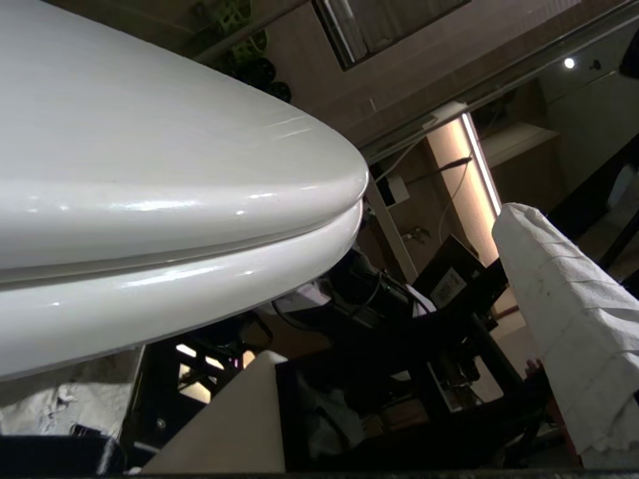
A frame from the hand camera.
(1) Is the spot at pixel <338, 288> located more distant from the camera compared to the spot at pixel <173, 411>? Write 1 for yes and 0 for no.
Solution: 1
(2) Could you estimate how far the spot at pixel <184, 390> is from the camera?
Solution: Approx. 20.3 in
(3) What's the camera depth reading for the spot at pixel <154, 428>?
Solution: Approx. 17.8 in
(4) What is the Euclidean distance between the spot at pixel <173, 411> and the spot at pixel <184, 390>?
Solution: Approx. 1.3 in
